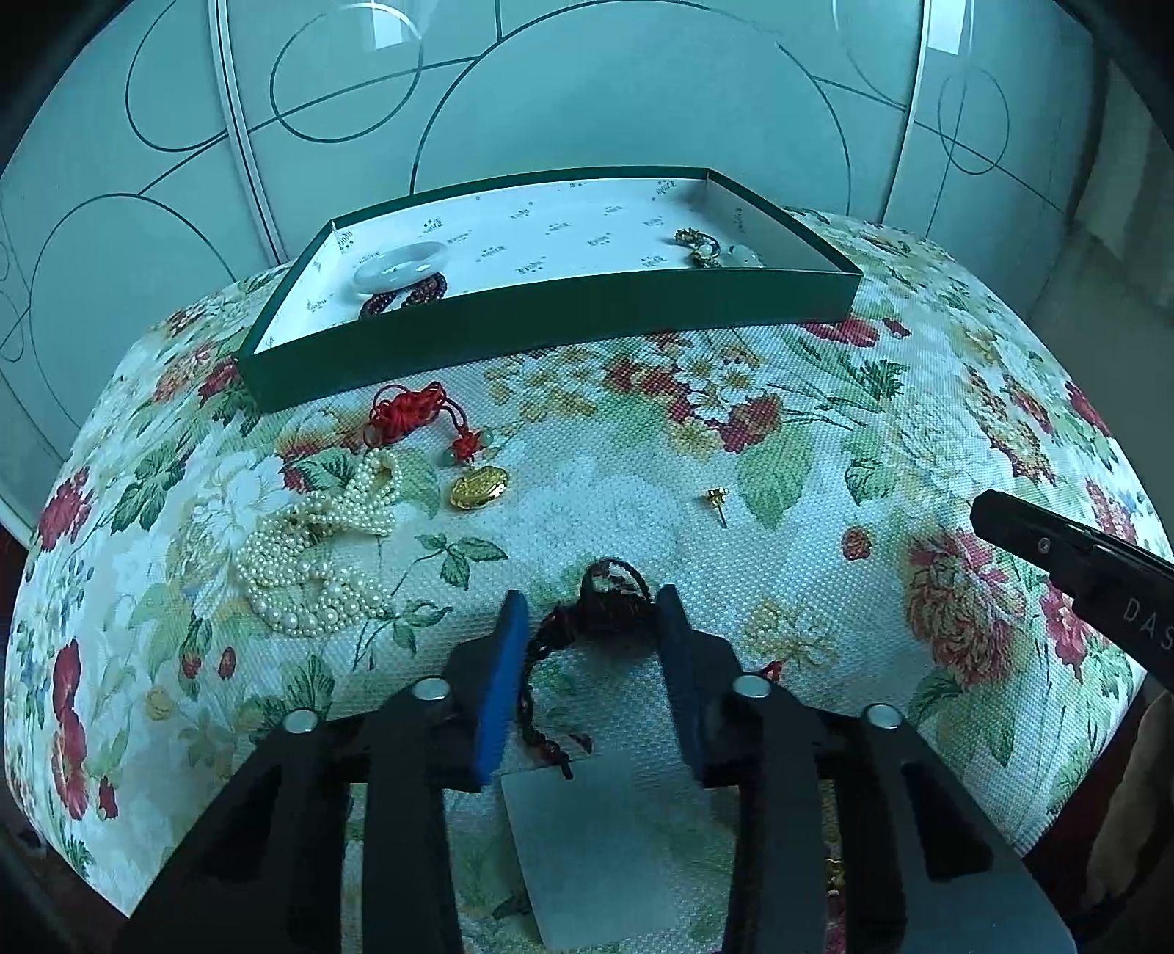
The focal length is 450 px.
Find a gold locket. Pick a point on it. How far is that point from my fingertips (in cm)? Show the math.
Where the fingertips would meet: at (591, 608), depth ≈ 13.1 cm
Gold locket: at (479, 489), depth ≈ 15.1 cm
Forward = object depth − fingertip depth = 15.1 − 13.1 = 2.0 cm
Right of the fingertips ≈ -3.8 cm
Down from the fingertips ≈ -3.5 cm
Straight-line distance = √(forward² + right² + down²) = √(2.0² + (-3.8)² + (-3.5)²) = 5.5 cm
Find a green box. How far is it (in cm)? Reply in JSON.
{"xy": [558, 331], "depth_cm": 19.6}
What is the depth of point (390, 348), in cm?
17.9
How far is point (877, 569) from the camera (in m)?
0.134
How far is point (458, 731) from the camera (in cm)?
6.4
